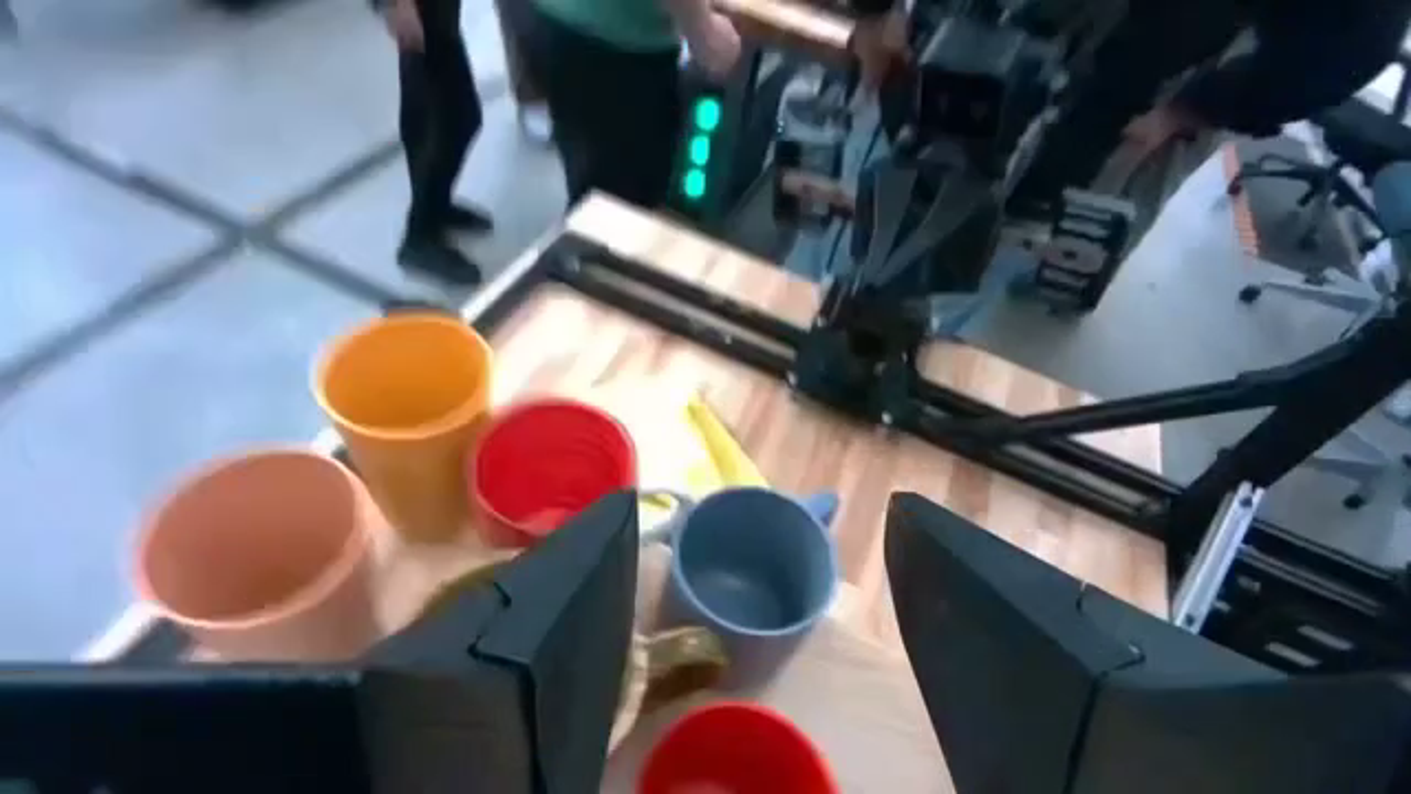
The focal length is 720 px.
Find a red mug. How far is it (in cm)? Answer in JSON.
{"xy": [733, 750], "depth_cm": 33.3}
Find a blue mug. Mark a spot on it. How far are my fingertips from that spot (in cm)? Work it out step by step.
Where the fingertips would meet: pixel (777, 527), depth ≈ 11.0 cm
Blue mug: pixel (752, 583), depth ≈ 42.1 cm
Forward = object depth − fingertip depth = 42.1 − 11.0 = 31.1 cm
Right of the fingertips ≈ 1.4 cm
Down from the fingertips ≈ 8.8 cm
Distance = √(forward² + right² + down²) = √(31.1² + 1.4² + 8.8²) = 32.4 cm
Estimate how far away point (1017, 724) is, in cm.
6.9
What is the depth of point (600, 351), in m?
0.776
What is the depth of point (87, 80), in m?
2.263
